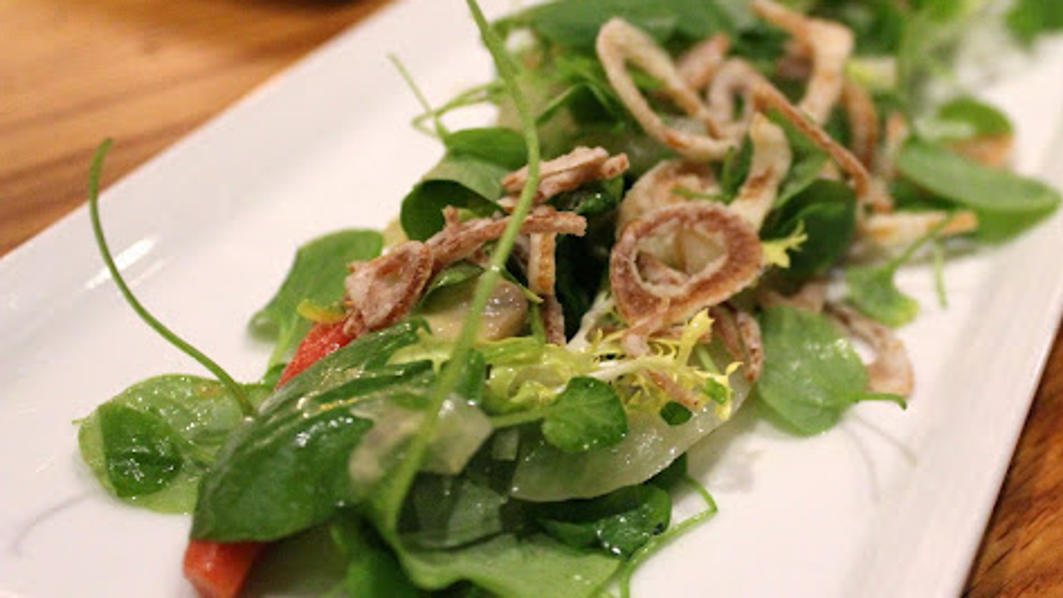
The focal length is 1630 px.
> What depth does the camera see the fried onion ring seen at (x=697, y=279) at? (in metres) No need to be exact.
It's about 0.30 metres away.
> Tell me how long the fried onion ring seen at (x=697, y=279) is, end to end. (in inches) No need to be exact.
About 1 inch, I think.
